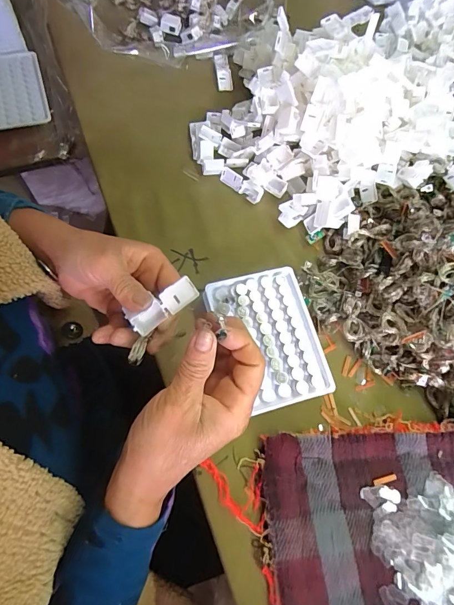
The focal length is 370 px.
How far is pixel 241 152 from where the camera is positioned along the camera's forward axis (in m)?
0.432

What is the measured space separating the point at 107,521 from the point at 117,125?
0.418 metres

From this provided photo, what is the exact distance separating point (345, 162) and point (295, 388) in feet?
0.793

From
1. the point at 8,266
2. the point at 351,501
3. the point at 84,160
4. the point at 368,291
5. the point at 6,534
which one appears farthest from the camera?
the point at 84,160

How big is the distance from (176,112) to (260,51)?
0.143 metres

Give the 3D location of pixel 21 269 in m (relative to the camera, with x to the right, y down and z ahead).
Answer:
(-0.167, -0.027, 0.296)

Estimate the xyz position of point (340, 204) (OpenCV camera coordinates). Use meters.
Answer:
(0.123, -0.107, 0.401)

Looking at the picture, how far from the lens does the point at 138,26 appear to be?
1.606ft

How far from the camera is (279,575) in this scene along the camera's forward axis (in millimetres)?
318

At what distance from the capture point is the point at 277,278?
0.384 metres

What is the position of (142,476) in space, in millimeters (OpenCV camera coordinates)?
(-55, 111, 243)

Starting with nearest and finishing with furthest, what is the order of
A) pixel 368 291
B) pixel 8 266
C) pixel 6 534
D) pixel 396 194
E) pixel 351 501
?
pixel 6 534 → pixel 8 266 → pixel 351 501 → pixel 368 291 → pixel 396 194

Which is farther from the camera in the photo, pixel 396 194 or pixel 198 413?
pixel 396 194

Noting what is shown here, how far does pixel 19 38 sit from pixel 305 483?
64.7cm

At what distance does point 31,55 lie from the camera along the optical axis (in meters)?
0.496

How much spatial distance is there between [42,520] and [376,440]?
28.2 cm

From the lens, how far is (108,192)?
0.426 metres

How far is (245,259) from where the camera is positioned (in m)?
0.415

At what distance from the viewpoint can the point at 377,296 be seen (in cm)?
37.7

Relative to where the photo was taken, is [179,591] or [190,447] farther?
[179,591]

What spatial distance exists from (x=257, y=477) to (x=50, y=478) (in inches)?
6.94

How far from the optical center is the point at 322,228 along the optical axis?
423 millimetres

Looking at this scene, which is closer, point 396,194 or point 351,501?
point 351,501
